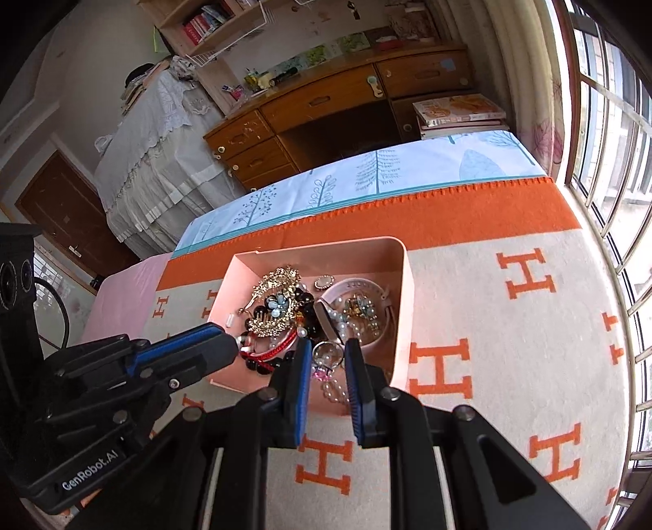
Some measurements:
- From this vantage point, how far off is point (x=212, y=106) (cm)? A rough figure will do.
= 102
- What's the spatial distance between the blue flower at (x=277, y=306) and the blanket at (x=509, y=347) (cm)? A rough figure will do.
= 19
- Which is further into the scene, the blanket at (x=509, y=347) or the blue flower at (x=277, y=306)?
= blue flower
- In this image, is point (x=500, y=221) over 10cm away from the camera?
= yep
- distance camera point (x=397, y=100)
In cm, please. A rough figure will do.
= 70
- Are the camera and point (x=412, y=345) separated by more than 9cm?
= yep
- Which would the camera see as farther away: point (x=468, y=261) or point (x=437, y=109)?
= point (x=437, y=109)
